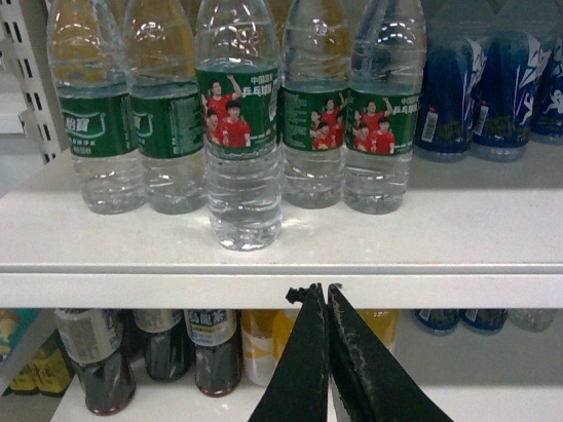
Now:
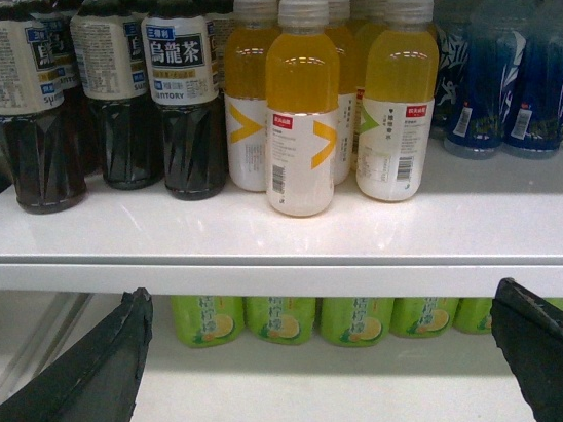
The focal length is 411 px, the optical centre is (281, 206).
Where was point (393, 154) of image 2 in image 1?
hidden
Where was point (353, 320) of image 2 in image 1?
out of view
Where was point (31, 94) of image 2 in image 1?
[104, 349]
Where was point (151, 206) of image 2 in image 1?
[186, 406]
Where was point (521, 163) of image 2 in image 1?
[472, 342]
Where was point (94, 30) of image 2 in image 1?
hidden
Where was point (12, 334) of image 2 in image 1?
out of view
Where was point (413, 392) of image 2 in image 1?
out of view
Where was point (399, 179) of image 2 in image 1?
hidden
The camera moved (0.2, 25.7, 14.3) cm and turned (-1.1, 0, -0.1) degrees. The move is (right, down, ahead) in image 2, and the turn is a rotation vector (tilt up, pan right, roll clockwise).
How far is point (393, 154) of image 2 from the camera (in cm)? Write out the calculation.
Match in image 1: hidden, so can't triangulate
Depth by eye ≈ 38.5 cm
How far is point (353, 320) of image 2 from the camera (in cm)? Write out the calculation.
Match in image 1: out of view, so can't triangulate
Depth by eye ≈ 55.7 cm
